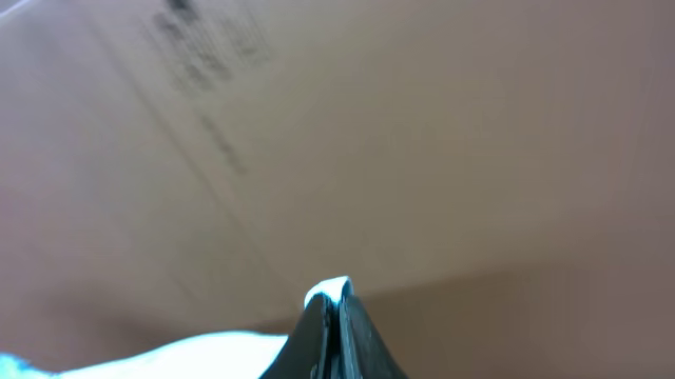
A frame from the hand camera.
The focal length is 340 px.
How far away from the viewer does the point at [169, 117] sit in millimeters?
369 mm
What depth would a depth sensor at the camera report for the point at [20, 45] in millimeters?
341 mm
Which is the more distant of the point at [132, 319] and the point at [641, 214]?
the point at [132, 319]
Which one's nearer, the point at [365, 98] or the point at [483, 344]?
the point at [365, 98]
